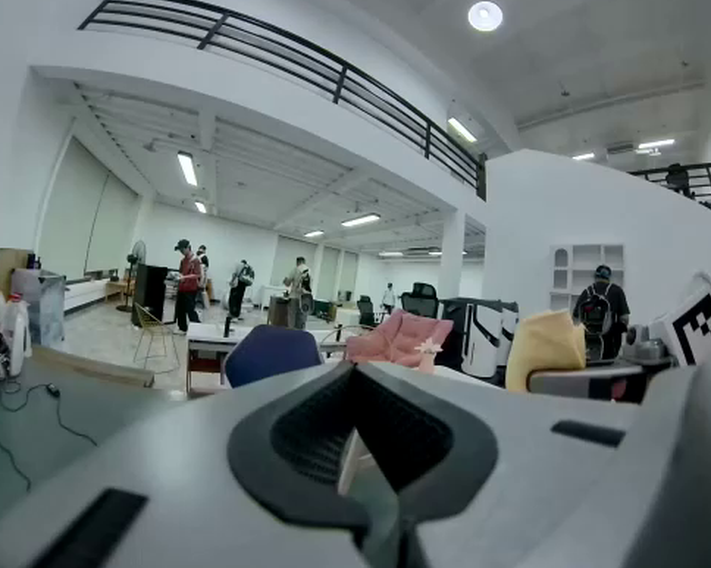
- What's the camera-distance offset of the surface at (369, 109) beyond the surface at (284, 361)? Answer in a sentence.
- Subtracting the depth of the surface at (284, 361) from that of the surface at (369, 109) gives 1.36m.
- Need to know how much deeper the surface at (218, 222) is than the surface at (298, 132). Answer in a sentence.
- Behind the surface at (298, 132), at a greater camera distance, sits the surface at (218, 222), by 3.90m.
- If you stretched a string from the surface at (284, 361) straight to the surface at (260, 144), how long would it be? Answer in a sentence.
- The straight-line distance between the surface at (284, 361) and the surface at (260, 144) is 2.76m.
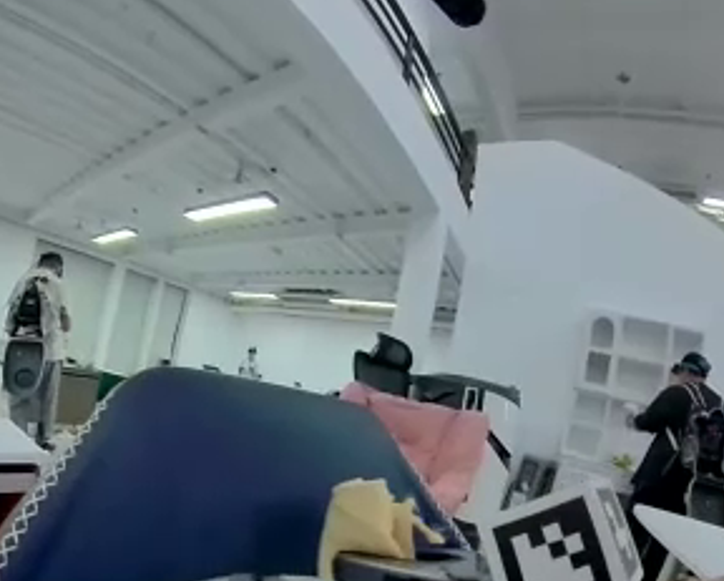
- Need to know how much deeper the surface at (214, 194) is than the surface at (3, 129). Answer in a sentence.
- Behind the surface at (3, 129), at a greater camera distance, sits the surface at (214, 194), by 1.52m.
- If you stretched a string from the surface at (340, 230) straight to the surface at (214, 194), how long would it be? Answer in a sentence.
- The straight-line distance between the surface at (340, 230) and the surface at (214, 194) is 1.46m.
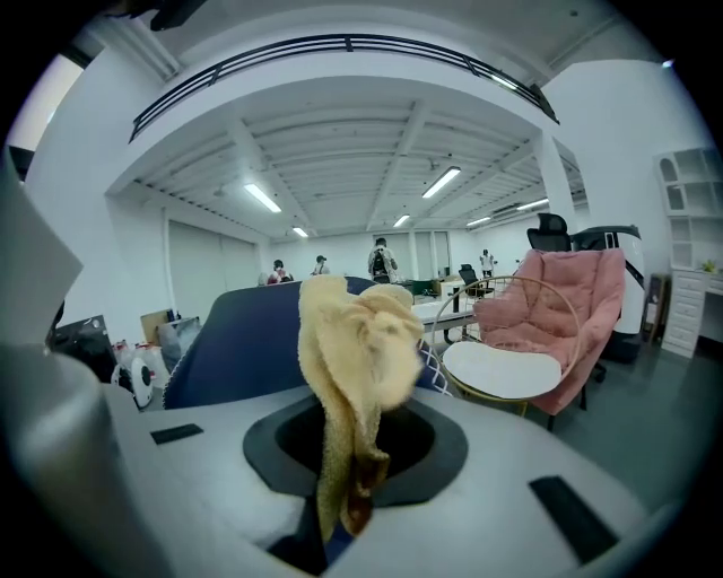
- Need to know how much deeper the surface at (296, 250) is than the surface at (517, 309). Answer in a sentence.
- Behind the surface at (517, 309), at a greater camera distance, sits the surface at (296, 250), by 4.94m.
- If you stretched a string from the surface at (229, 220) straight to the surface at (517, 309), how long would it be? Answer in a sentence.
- The straight-line distance between the surface at (229, 220) and the surface at (517, 309) is 5.46m.
